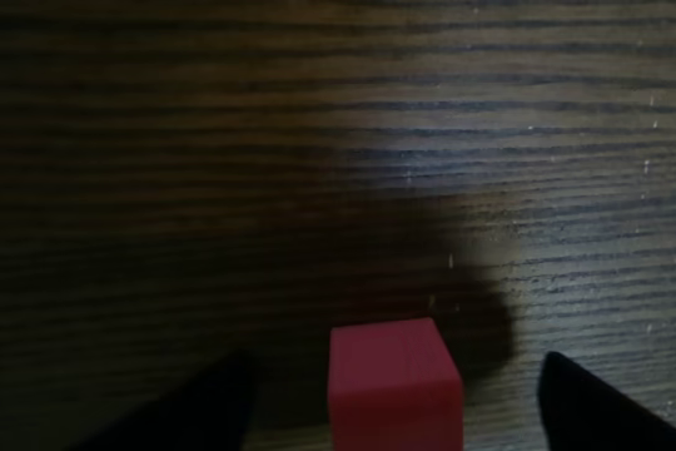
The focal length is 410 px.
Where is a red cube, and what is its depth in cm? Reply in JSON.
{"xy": [394, 388], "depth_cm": 7.4}
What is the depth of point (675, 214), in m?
0.105
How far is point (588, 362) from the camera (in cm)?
11.2
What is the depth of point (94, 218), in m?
0.090
